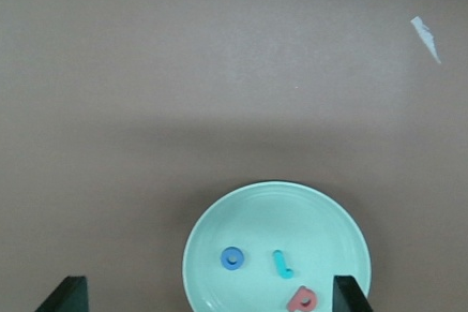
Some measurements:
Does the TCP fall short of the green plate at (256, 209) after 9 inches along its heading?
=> Yes
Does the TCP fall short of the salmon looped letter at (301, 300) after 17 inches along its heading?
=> No
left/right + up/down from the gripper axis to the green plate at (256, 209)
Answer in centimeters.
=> 3.0 centimeters right and 5.2 centimeters down
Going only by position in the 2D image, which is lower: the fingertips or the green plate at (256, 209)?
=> The fingertips
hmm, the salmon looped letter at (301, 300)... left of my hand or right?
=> Right
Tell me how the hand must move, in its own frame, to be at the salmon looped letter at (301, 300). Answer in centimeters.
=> 8.1 centimeters right, 15.5 centimeters down and 28.3 centimeters forward
